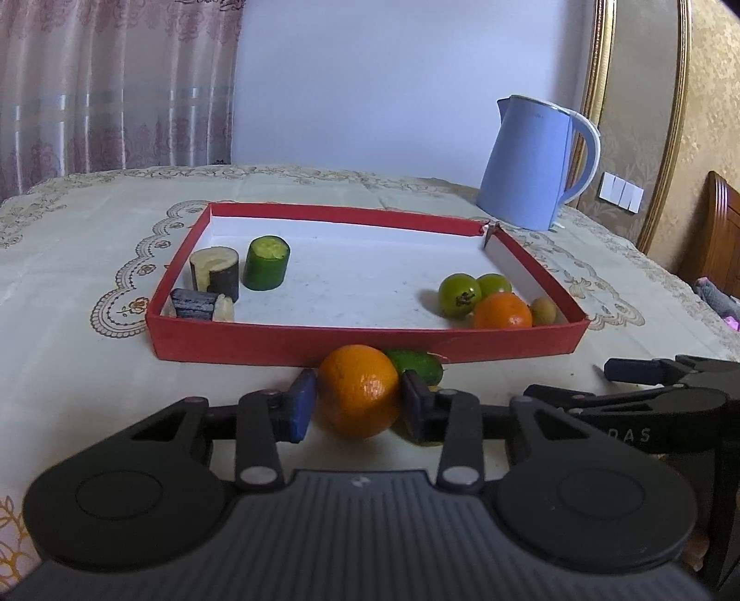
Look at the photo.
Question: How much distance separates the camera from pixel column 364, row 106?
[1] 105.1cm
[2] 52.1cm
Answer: 1

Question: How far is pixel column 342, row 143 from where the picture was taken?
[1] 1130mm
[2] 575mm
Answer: 1

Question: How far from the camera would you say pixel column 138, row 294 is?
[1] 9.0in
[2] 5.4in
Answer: 1

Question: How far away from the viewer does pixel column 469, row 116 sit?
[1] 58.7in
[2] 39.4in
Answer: 2

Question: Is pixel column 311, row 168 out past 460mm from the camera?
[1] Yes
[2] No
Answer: 1

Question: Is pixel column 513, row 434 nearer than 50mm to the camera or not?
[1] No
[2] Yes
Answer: 1

